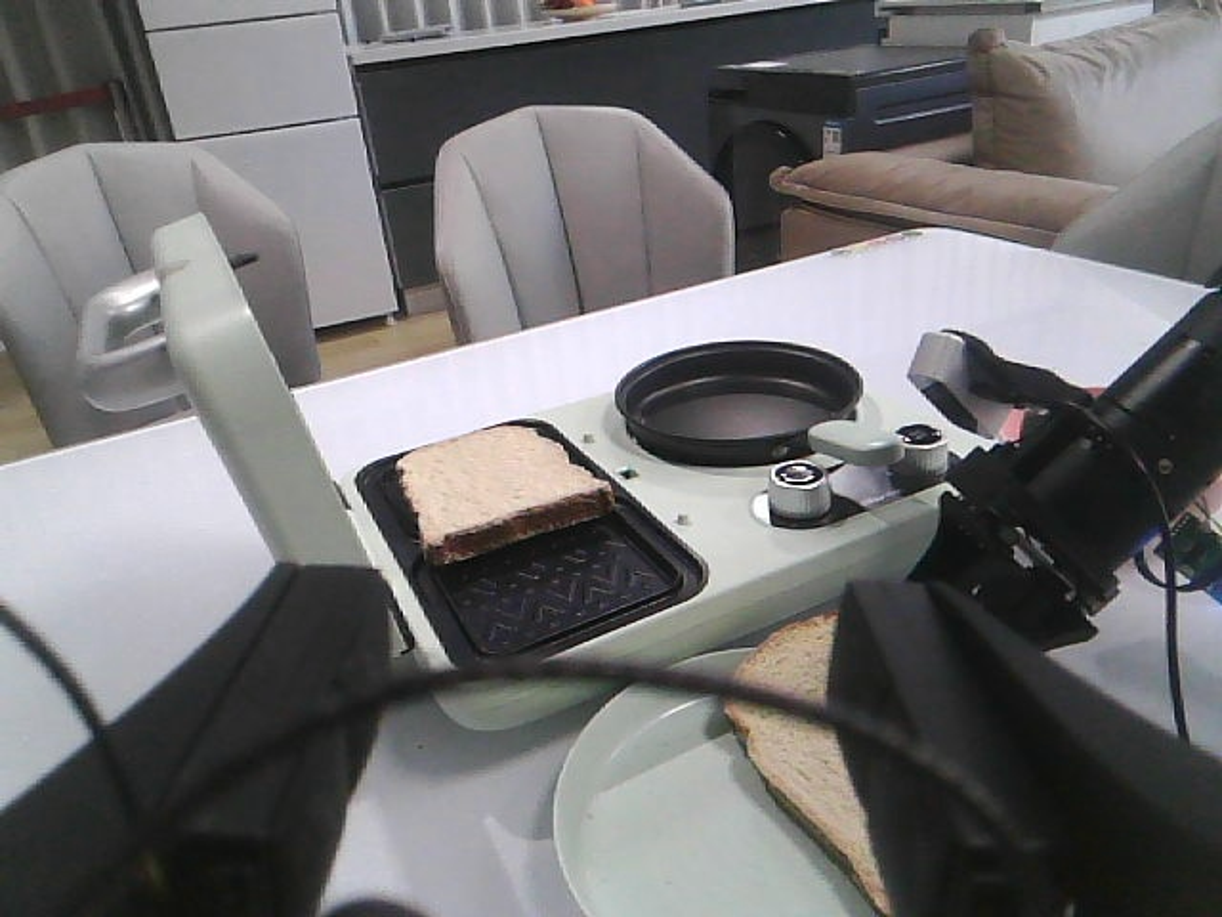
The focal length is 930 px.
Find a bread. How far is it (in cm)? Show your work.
Location: (489, 488)
Edges: (416, 512), (572, 462)
Span in pixels = √((572 - 416)² + (512 - 462)²) = 164 px
Actual span ≈ 9.6 cm
Distance from the camera = focal length × actual span / span in pixels = 930 × 9.6 / 164 = 54.4 cm
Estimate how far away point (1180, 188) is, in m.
1.011
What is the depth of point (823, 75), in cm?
216.1
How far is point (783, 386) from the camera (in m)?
0.672
